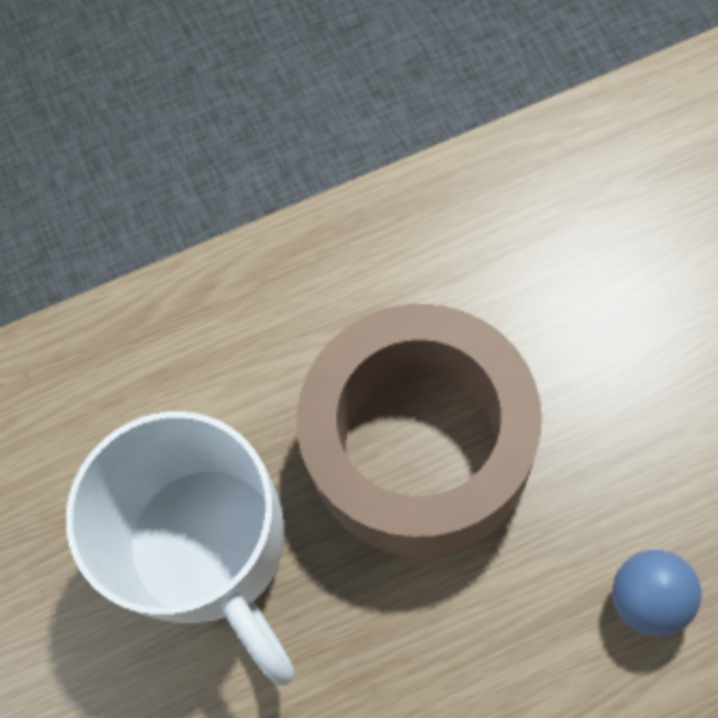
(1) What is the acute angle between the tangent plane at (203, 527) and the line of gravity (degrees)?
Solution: 90°.
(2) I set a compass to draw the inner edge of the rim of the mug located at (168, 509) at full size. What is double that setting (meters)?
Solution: 0.083 metres.
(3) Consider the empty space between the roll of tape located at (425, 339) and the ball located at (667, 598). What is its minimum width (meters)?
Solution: 0.057 metres.
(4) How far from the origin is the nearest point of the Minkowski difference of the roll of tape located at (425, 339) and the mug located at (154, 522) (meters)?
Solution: 0.017 metres.
